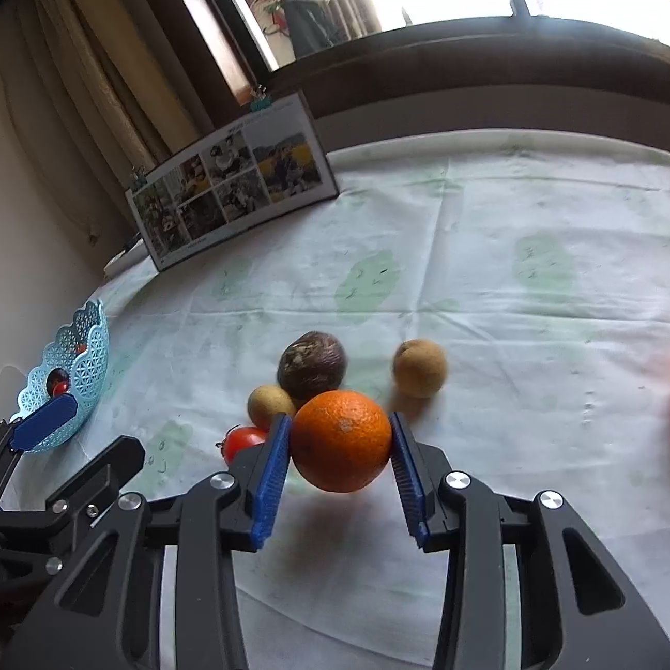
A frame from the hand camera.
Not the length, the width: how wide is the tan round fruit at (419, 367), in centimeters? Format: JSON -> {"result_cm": 2.5}
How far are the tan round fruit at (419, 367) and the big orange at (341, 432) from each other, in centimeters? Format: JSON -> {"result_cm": 5.2}
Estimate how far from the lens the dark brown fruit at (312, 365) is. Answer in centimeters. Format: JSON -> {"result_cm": 16.0}
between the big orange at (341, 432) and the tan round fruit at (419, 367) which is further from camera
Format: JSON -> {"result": "tan round fruit"}
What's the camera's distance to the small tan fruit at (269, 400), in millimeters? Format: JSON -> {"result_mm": 154}
